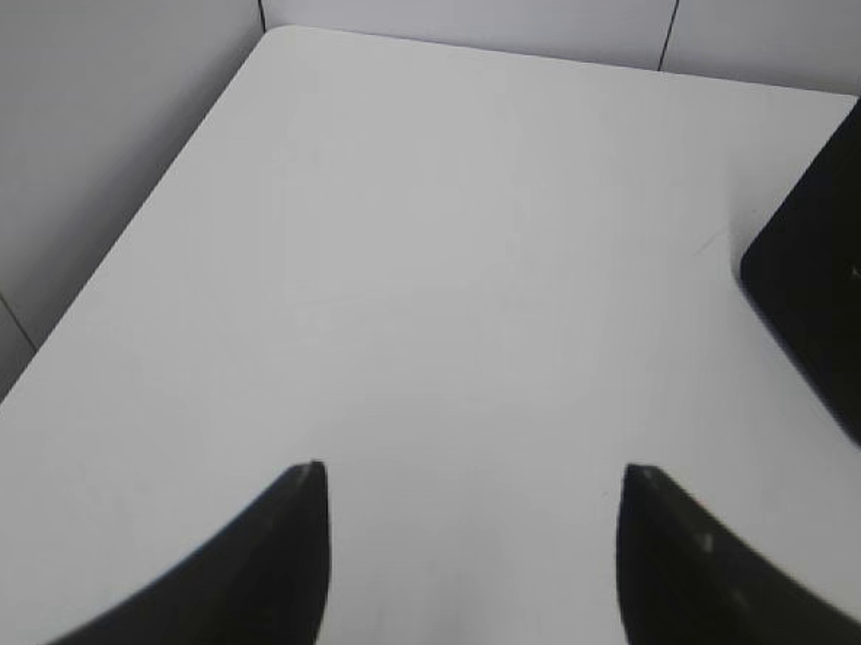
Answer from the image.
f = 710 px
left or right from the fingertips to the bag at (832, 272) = Right.
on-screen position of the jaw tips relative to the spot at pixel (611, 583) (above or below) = Above.
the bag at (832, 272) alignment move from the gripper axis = Right: 8.3in; down: 1.9in.
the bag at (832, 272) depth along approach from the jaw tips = 11.7in.
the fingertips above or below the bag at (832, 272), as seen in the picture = Below.
